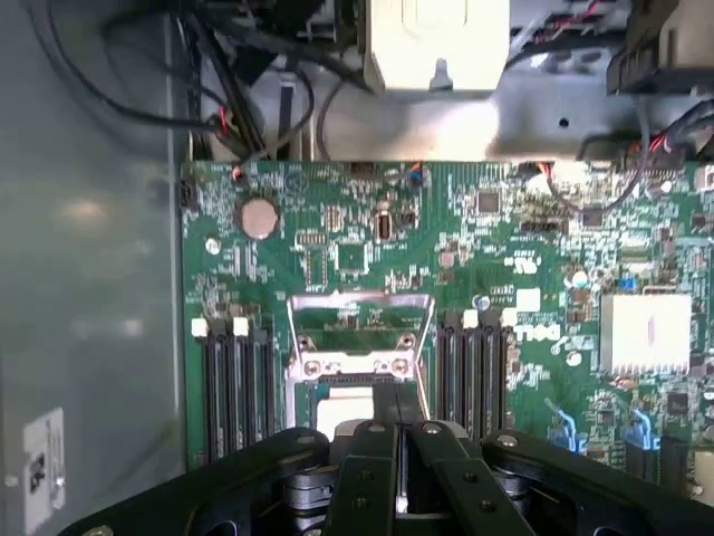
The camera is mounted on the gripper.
> Of the spot at pixel x=239, y=50 and the spot at pixel x=115, y=283, is the latter farther from the camera? Answer yes or no.
no
> Distance of the spot at pixel x=550, y=194 from the lens?
approx. 0.236m
> The spot at pixel x=67, y=20 vs the spot at pixel x=607, y=150: is the first one farther from the camera? Answer yes or no.
no
> The spot at pixel x=239, y=50 is how far from the spot at pixel x=665, y=124?
approx. 0.233m
> Compare the spot at pixel x=665, y=124 with the spot at pixel x=469, y=59: which one is closer to the camera?
the spot at pixel x=469, y=59
